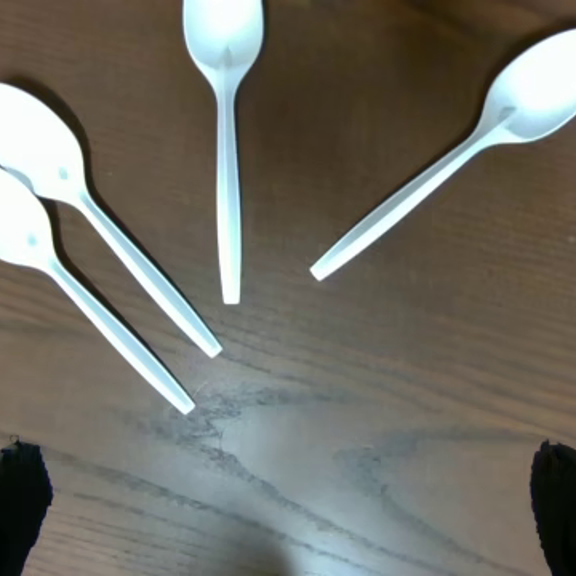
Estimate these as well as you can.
Input: How far must the arm move sideways so the gripper is aligned with the white plastic spoon at x=31, y=141? Roughly is fine.
Output: left: 0.12 meters
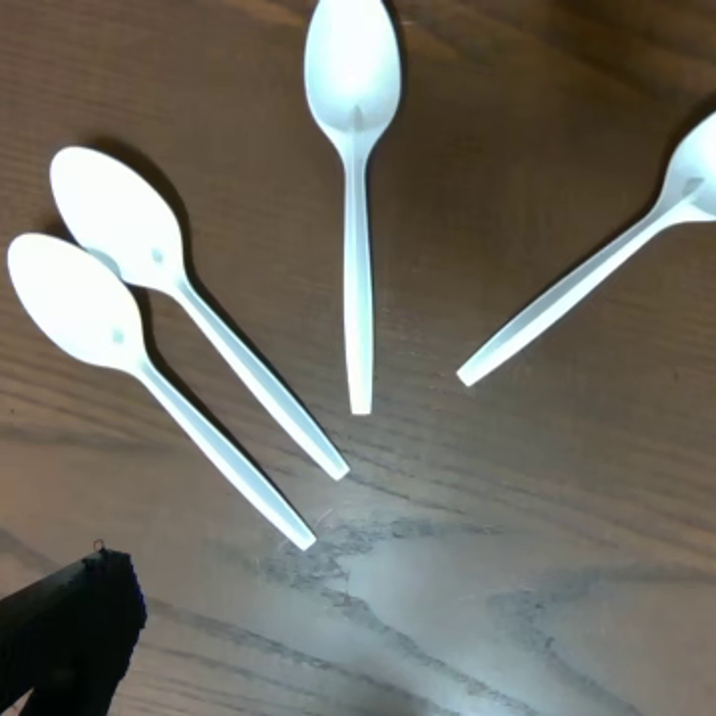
Input: How far must the arm move sideways so the gripper is aligned with the white plastic spoon at x=351, y=50? Roughly is fine.
Output: left: 0.03 meters
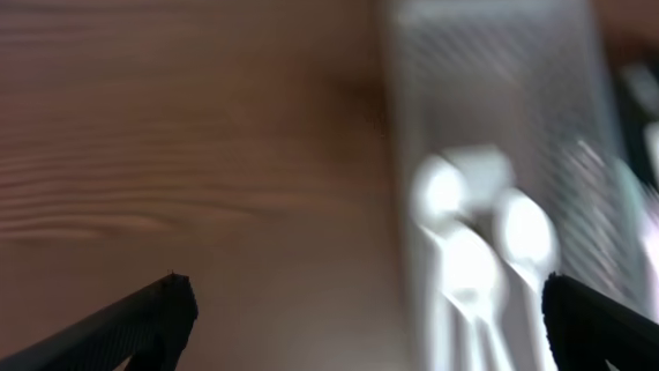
Input: How far must the arm move sideways so the gripper is aligned with the spoon at x=524, y=227? Roughly is fine.
Output: right: 0.13 meters
